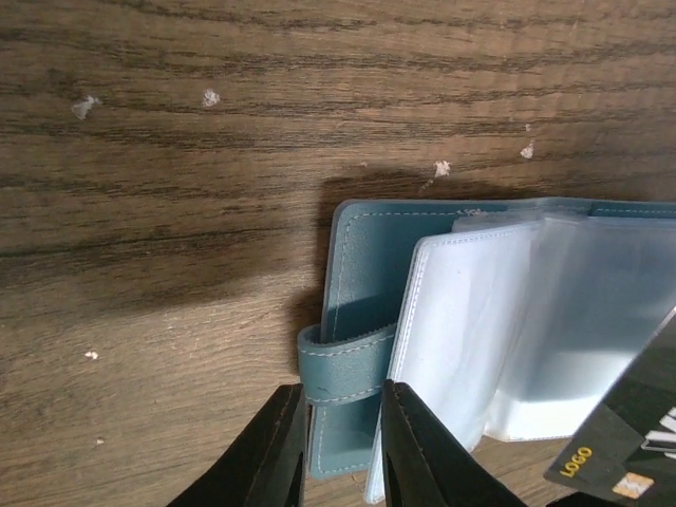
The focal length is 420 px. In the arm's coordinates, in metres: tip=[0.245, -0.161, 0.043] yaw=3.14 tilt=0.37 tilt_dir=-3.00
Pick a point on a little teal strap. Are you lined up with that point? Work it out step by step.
Little teal strap: at (343, 372)
Where the gripper would land: (312, 349)
Gap right in the image ≈ 0.008 m
Gap up in the image ≈ -0.008 m
Image right, in the arm's axes = (cos(yaw), sin(yaw)) = (cos(3.14), sin(3.14)) = (-1.000, 0.002)
Image up, in the arm's axes = (-sin(yaw), cos(yaw)) = (-0.002, -1.000)
Move = gap right × image right + gap up × image up = 0.008 × (-1.000, 0.002) + (-0.008) × (-0.002, -1.000) = (-0.008, 0.008) m
Target = tip + move = (0.245, -0.161) + (-0.008, 0.008) = (0.237, -0.153) m
Distance to move = √((-0.008)² + 0.008²) = 0.011 m
Lined up (within 0.02 m)? 0.011 < 0.02, so yes
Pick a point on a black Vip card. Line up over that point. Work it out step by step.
Black Vip card: at (618, 459)
Where the gripper would land: (312, 349)
Gap right in the image ≈ 0.090 m
Gap up in the image ≈ -0.043 m
Image right, in the arm's axes = (cos(yaw), sin(yaw)) = (cos(3.14), sin(3.14)) = (-1.000, 0.002)
Image up, in the arm's axes = (-sin(yaw), cos(yaw)) = (-0.002, -1.000)
Move = gap right × image right + gap up × image up = 0.090 × (-1.000, 0.002) + (-0.043) × (-0.002, -1.000) = (-0.090, 0.043) m
Target = tip + move = (0.245, -0.161) + (-0.090, 0.043) = (0.155, -0.118) m
Distance to move = √((-0.090)² + 0.043²) = 0.100 m
Lined up before moving (within 0.02 m)? 0.100 ≥ 0.02, so no
